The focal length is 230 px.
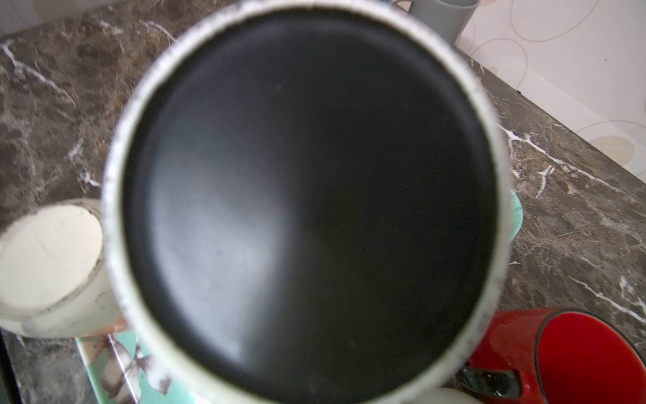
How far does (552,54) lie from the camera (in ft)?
1.213

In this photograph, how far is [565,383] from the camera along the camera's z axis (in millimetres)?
199

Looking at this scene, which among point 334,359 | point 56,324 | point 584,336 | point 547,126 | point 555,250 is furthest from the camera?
point 547,126

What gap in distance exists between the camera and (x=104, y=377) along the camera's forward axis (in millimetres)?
185

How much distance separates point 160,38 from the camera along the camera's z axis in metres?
0.365

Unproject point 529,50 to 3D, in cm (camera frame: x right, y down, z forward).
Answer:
(35.8, -24.1, 38.8)

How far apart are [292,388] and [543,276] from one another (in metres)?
0.355

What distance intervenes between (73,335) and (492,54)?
65.4cm

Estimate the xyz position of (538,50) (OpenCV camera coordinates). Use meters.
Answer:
(0.366, -0.236, 0.380)

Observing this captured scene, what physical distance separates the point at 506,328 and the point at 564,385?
0.080m

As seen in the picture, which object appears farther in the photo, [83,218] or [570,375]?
[570,375]

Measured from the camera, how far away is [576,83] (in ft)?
1.207

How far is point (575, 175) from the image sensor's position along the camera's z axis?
332 mm

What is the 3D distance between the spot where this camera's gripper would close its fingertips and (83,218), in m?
0.174

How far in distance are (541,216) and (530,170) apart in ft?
0.219

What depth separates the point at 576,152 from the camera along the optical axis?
1.148 ft

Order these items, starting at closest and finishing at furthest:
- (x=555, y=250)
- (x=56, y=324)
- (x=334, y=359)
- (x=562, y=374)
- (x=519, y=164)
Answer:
(x=334, y=359) < (x=56, y=324) < (x=562, y=374) < (x=555, y=250) < (x=519, y=164)

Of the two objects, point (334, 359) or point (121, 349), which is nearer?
point (334, 359)

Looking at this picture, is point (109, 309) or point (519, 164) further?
point (519, 164)

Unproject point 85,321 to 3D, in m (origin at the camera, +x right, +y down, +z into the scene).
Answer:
(-0.148, 0.070, 0.141)

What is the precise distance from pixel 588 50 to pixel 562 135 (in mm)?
117

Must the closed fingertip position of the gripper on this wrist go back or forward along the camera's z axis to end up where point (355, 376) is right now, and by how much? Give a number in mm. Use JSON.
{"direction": "back", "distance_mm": 56}

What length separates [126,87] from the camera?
32.0 cm

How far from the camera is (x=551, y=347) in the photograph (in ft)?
0.676

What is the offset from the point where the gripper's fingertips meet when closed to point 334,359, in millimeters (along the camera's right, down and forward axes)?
(2, -25, -56)

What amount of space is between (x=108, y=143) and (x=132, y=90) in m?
0.085

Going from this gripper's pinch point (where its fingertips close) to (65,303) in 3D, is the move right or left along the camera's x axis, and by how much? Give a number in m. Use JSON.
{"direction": "left", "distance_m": 0.151}
